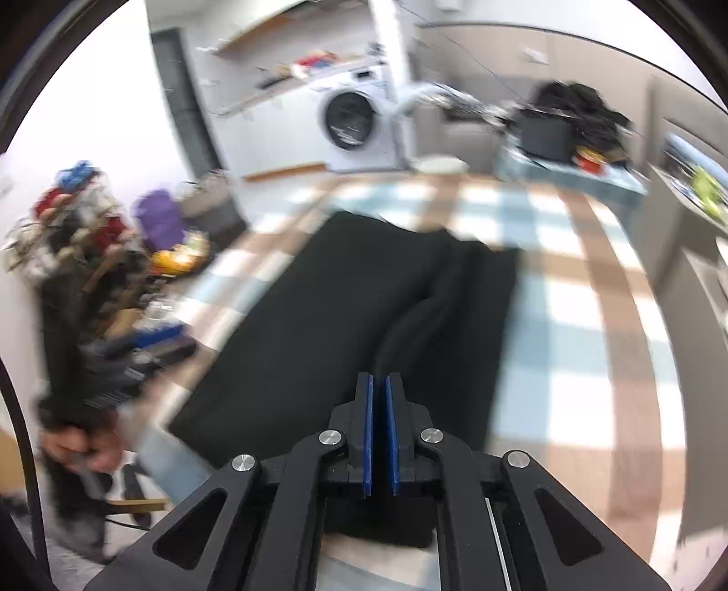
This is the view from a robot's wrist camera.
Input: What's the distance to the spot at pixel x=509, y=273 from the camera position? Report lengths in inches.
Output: 10.6 in
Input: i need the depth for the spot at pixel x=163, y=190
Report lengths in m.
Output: 1.200 m
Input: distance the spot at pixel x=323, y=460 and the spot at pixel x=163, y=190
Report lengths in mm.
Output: 1885 mm
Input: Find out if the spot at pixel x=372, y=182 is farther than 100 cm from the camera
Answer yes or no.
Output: no
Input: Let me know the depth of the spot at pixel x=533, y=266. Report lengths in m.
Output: 0.300 m
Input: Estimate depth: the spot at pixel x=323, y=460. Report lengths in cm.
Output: 6.9 cm
